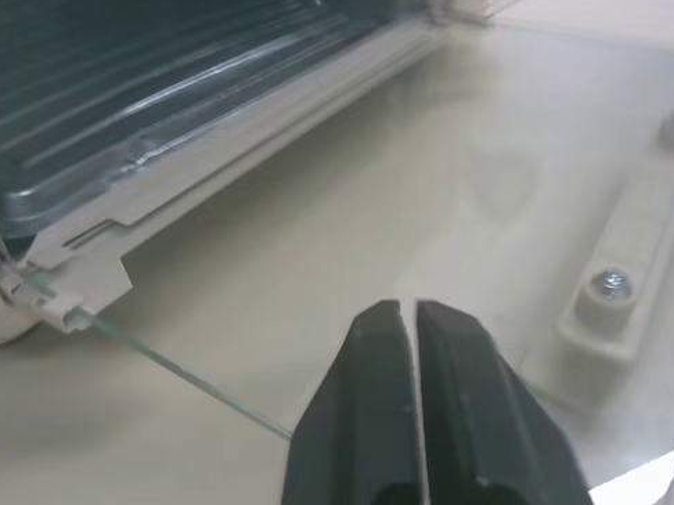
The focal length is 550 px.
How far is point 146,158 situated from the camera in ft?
0.581

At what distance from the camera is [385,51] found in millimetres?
257

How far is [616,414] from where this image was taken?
0.134 m

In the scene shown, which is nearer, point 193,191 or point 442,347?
point 442,347

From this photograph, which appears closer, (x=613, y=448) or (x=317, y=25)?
(x=613, y=448)

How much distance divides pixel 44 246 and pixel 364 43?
167mm

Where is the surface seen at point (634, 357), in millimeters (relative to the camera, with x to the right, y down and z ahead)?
(82, 29, 143)

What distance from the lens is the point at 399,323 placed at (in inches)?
3.29

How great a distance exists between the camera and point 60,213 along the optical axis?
157 mm

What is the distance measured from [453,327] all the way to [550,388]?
0.247 ft

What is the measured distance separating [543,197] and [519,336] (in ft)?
0.269

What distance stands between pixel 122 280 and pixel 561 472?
0.432 feet

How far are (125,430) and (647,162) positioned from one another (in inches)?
8.40

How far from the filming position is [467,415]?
0.063 meters

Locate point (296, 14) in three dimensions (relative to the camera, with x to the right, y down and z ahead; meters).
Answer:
(-0.020, -0.124, 0.293)

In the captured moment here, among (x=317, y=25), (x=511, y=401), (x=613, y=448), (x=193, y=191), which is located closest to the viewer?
(x=511, y=401)

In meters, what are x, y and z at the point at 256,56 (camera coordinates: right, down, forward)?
(-0.035, -0.087, 0.250)

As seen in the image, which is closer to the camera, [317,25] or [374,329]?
[374,329]

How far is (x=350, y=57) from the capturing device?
0.784ft

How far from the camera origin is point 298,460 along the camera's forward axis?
0.065 meters

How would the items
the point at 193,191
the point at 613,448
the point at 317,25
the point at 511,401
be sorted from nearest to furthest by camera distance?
the point at 511,401
the point at 613,448
the point at 193,191
the point at 317,25

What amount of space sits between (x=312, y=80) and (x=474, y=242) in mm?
91

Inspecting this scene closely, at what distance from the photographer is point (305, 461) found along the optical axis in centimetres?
6.4
